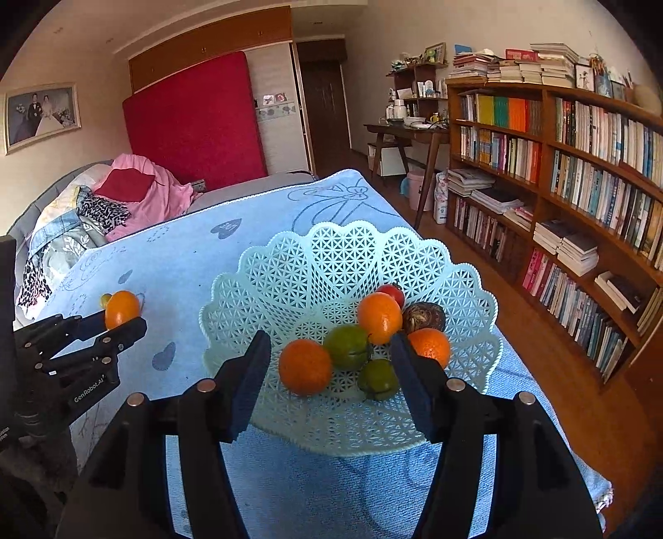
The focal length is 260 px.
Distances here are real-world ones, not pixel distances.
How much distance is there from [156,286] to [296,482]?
1.083ft

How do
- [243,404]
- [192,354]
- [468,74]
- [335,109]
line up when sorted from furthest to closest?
[335,109] > [468,74] > [192,354] > [243,404]

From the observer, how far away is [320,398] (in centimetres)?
16.4

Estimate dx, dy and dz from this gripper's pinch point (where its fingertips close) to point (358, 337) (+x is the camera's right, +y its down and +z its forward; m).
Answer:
(0.020, 0.009, 0.042)

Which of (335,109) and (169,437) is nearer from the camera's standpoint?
(169,437)

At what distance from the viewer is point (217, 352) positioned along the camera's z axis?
146 millimetres

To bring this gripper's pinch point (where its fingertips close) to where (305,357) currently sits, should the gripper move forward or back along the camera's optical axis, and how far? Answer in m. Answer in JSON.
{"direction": "forward", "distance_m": 0.028}

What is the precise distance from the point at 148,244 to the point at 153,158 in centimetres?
309.5

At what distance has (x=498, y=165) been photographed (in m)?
1.147

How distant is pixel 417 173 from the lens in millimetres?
2102

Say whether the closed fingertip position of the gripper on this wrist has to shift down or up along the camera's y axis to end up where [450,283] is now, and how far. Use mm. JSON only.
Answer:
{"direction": "up", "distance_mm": 26}

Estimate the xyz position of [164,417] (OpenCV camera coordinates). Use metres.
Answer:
(-0.053, 0.047, 0.060)

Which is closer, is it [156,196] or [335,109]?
[156,196]

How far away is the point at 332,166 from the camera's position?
12.850 feet

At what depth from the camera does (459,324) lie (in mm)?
180

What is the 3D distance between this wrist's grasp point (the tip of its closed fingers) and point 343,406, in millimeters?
62

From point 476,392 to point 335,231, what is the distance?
0.699 feet

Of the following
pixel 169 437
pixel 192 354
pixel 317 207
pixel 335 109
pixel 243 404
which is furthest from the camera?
pixel 335 109

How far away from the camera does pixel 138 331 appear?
0.527 feet

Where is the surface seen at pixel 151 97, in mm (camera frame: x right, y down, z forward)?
(-2265, -2231, 2069)

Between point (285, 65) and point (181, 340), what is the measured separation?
3575 mm

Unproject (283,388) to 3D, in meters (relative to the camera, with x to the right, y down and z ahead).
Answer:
(-0.031, 0.080, 0.160)

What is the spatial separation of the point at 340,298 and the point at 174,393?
0.187 meters

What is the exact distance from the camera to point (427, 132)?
1.441 meters

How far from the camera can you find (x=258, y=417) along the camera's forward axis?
0.112m

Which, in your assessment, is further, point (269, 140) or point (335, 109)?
point (335, 109)

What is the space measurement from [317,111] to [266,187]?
151.39 inches
